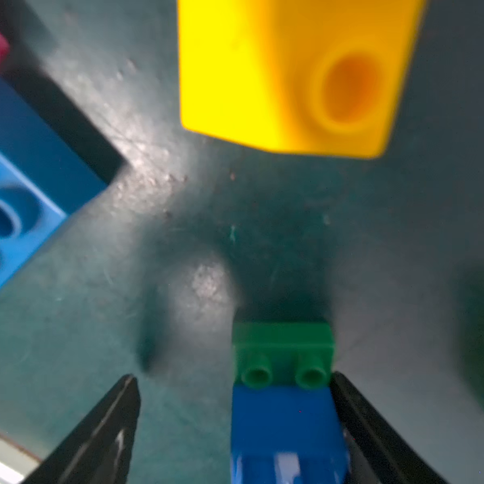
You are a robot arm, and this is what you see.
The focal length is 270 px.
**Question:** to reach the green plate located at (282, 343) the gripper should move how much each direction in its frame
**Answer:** 0.017 m to the right, 0.025 m up, 0.003 m back.

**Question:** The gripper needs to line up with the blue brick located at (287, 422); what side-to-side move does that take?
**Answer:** 0.018 m to the right.

